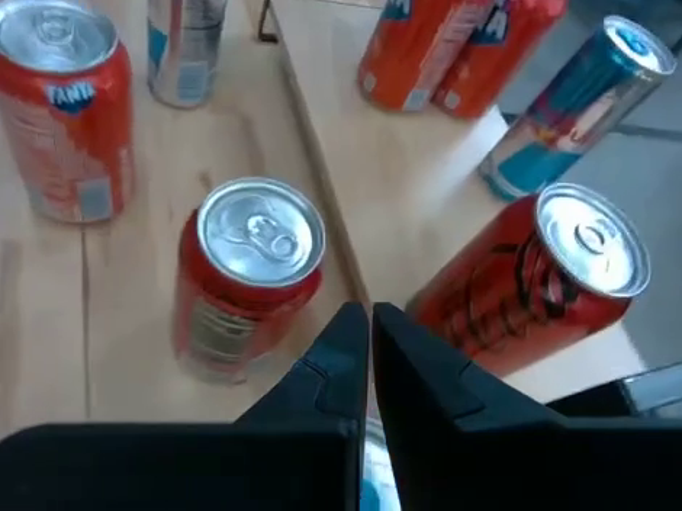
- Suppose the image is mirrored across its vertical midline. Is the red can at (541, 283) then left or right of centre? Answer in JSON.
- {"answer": "left"}
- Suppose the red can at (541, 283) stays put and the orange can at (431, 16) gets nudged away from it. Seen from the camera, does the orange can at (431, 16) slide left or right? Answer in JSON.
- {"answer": "left"}
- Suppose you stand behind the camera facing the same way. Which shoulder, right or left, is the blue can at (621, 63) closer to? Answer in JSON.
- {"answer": "right"}
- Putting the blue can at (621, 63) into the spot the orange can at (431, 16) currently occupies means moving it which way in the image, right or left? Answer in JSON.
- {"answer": "left"}
